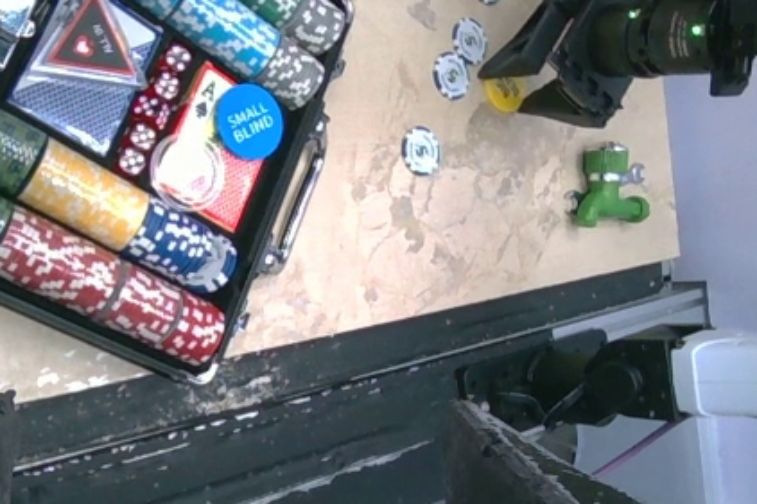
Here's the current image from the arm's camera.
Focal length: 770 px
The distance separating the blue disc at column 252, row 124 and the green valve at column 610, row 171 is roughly 41.3 cm.
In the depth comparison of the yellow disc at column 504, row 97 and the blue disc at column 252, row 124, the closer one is the blue disc.
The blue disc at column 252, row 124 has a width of 4.5 cm.
